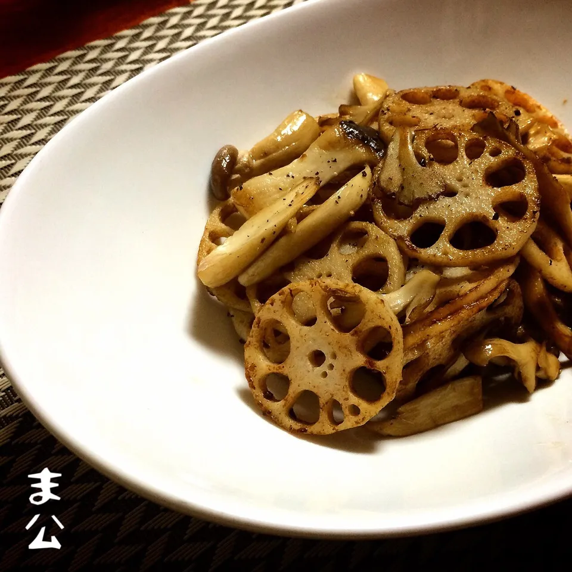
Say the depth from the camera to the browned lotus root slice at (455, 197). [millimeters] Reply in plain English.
I'd say 307 mm.

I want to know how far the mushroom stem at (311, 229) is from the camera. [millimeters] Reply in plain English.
Around 308 mm.

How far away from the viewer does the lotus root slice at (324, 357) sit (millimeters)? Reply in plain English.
Close to 294 mm.

